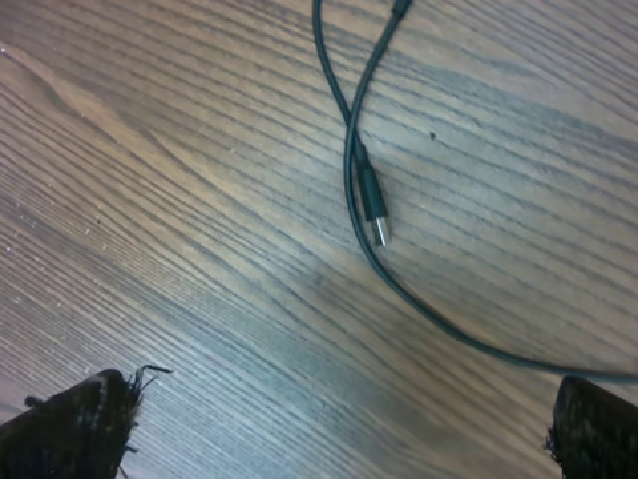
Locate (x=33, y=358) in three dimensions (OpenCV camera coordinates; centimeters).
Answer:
(-16.0, 6.7, 25.3)

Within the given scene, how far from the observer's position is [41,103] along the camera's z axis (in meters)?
0.239

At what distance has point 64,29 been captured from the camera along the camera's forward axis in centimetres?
23.4

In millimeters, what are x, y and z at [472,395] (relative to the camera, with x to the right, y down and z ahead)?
(79, 80, 216)

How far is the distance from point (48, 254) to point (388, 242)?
186 millimetres

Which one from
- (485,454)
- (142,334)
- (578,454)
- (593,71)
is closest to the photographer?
(578,454)

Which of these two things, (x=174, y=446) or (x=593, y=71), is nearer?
(x=593, y=71)

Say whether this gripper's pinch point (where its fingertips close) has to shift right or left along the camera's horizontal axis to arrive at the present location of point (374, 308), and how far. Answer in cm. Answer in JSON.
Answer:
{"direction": "right", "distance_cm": 2.2}

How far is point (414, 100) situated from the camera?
0.209 meters

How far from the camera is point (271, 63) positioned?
218 mm

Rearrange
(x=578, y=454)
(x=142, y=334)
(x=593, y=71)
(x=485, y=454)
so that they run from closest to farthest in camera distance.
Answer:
(x=578, y=454) → (x=593, y=71) → (x=485, y=454) → (x=142, y=334)

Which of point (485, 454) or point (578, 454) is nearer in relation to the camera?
point (578, 454)

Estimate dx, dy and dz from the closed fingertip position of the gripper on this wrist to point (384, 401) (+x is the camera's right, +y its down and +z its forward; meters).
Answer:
(0.028, 0.050, 0.129)

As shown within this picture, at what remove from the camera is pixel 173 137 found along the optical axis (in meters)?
0.229

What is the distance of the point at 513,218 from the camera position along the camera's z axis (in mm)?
206

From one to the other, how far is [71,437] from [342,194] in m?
0.163

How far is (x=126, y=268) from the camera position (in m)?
0.240

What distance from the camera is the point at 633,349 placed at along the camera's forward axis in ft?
0.663

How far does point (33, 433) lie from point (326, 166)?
0.170 m

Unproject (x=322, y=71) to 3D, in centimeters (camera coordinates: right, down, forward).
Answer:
(0.2, -8.4, 21.4)

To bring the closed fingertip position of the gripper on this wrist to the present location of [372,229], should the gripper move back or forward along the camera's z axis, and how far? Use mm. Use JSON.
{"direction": "forward", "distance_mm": 120}

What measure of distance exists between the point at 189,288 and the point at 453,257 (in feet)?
0.457

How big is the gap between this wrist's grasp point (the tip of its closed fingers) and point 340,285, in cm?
12.8

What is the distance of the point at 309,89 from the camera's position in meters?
0.216

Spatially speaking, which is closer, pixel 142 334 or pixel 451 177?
pixel 451 177

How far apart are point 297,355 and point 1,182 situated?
0.187 m

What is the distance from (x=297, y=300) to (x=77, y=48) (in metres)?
0.175
